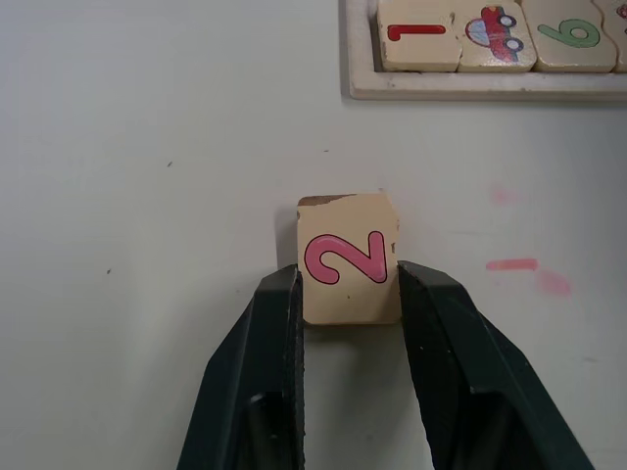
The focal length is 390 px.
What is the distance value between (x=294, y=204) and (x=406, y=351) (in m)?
0.053

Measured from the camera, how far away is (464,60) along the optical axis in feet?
0.459

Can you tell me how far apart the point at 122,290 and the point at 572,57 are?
17.4 centimetres

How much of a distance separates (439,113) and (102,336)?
0.127 meters

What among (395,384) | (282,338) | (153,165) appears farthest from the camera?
(153,165)

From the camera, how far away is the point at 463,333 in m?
0.068

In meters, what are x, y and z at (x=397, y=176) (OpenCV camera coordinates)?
(0.027, -0.019, 0.124)

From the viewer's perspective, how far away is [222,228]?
0.116 meters

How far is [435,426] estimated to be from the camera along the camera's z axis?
7.4 cm

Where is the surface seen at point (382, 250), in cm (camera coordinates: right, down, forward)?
(1.8, 0.4, 10.1)

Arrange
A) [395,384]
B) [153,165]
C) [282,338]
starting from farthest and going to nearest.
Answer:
1. [153,165]
2. [395,384]
3. [282,338]

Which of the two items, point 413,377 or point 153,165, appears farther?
point 153,165

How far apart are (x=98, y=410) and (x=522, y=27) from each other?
0.624ft

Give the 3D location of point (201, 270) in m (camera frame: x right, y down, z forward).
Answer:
(-0.032, 0.010, 0.110)

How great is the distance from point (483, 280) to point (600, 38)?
11.3 cm

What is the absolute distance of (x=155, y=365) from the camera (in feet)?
0.327

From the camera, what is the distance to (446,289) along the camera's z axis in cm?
7.8

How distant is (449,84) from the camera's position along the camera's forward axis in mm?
137

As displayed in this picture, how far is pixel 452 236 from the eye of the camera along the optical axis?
0.377 ft

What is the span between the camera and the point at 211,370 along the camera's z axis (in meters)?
0.066

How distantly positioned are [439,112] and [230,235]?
0.275 ft

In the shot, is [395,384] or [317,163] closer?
[395,384]

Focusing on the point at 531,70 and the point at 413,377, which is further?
the point at 531,70
